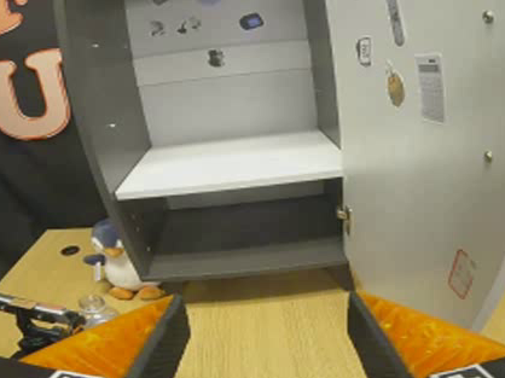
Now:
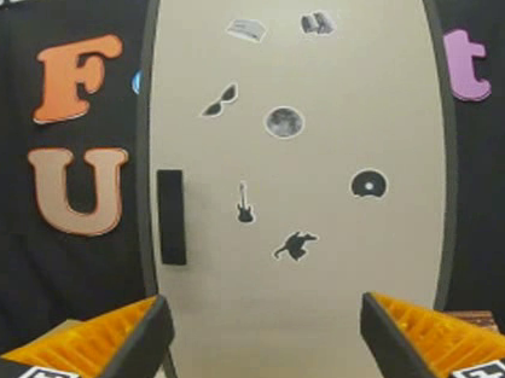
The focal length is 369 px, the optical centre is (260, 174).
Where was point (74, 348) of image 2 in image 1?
on the gripper
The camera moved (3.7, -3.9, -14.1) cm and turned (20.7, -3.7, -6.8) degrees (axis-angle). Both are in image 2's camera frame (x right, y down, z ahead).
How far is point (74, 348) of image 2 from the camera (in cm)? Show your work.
In image 1: it moves with the camera, so can't triangulate
Estimated depth ≈ 9.3 cm
